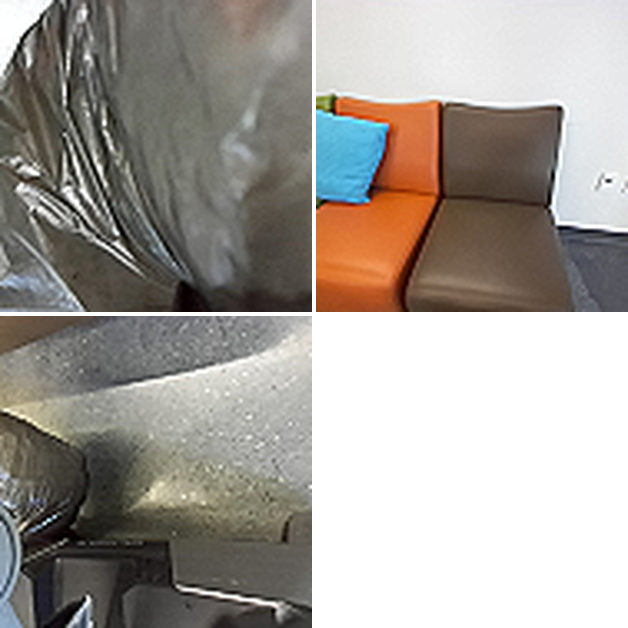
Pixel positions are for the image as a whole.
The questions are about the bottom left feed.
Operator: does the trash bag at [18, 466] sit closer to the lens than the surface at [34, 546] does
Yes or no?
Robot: Yes
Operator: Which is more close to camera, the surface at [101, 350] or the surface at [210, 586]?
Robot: The surface at [210, 586] sits closer.
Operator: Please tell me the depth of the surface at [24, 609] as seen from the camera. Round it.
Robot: Somewhere near 19 inches.
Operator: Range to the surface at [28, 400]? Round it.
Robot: It's roughly 32 inches from the lens.
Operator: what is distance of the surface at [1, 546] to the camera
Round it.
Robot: That's 10 inches.
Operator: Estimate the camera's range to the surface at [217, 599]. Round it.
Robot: Roughly 11 inches.
